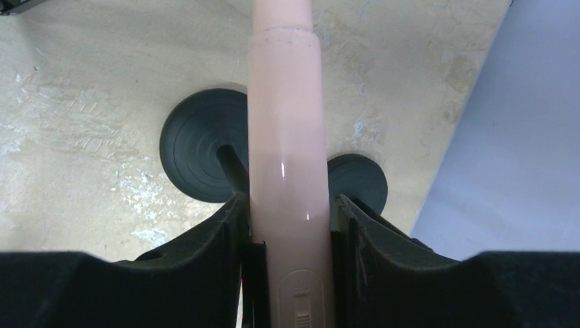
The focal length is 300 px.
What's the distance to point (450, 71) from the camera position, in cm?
38 cm

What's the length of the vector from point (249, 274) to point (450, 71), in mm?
378 mm

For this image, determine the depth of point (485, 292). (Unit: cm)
4 cm

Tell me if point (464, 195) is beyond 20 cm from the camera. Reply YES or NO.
YES

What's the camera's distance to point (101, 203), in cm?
27 cm

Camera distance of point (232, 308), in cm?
11 cm

